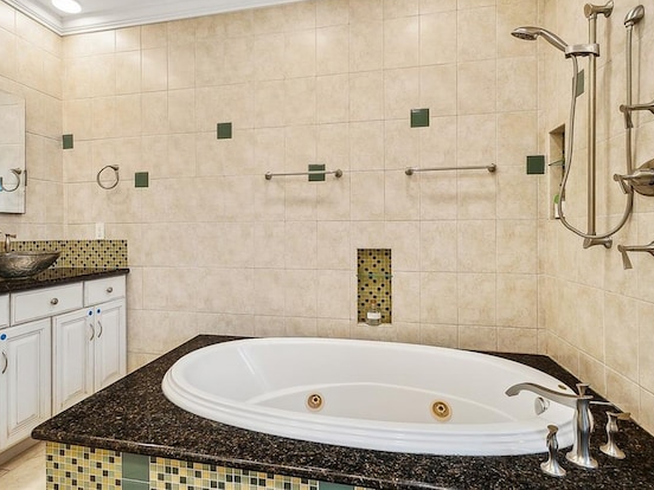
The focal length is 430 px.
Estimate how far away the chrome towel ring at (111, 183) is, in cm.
291.8
